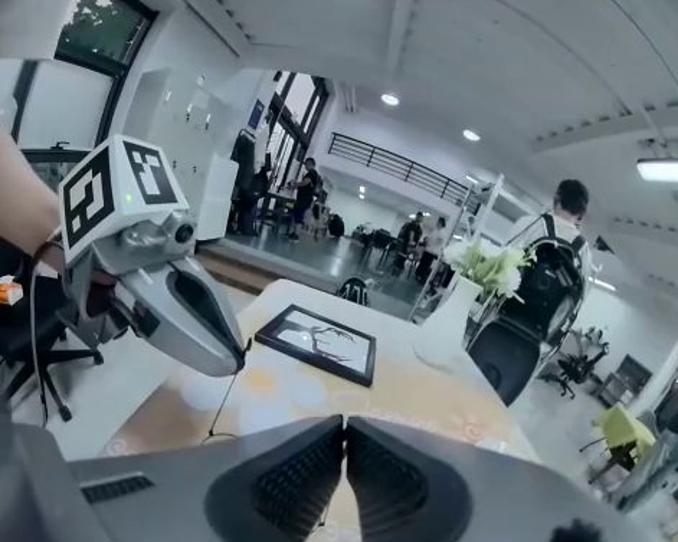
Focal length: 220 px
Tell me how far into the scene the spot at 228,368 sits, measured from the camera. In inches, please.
Maybe 5.5 inches.

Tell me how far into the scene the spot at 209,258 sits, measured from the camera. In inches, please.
Maybe 94.5 inches.

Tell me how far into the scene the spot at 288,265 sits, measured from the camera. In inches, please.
Maybe 105.8 inches.

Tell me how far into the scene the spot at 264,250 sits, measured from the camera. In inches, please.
Maybe 111.3 inches.

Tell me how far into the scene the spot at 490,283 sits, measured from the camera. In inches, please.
Maybe 14.6 inches.

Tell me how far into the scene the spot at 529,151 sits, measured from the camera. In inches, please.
Maybe 102.6 inches.

